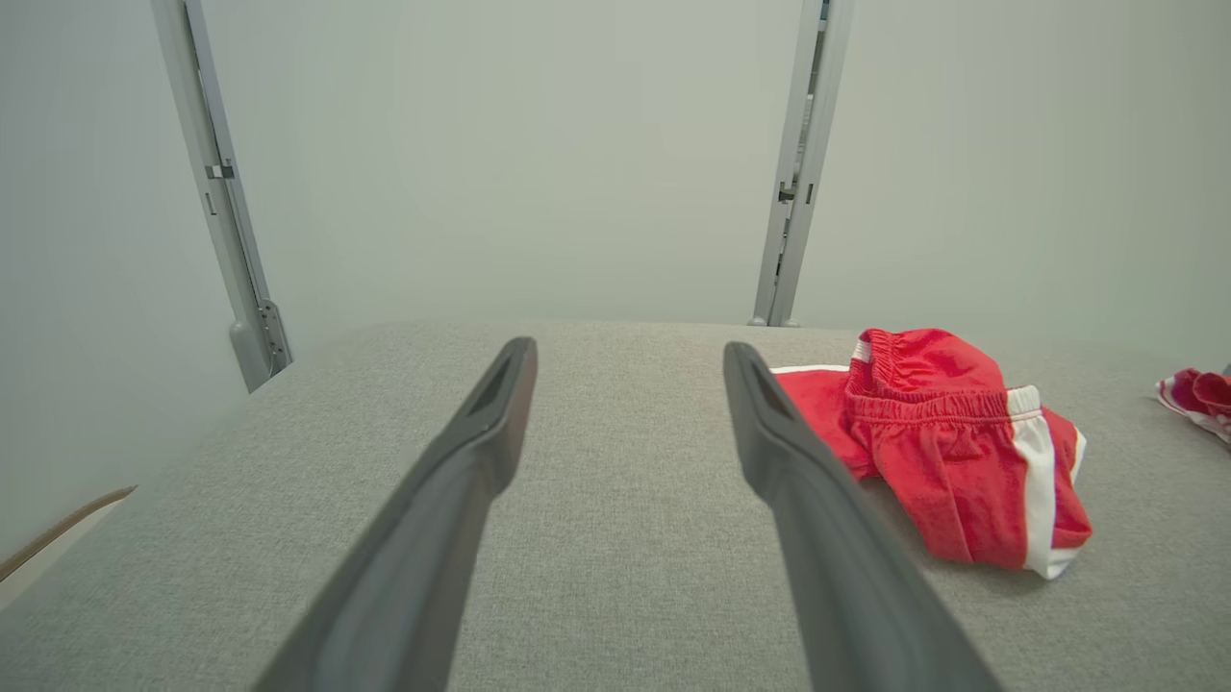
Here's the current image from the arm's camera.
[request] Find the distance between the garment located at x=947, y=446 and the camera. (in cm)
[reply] 26.1
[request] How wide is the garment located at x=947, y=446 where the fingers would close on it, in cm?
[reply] 8.8
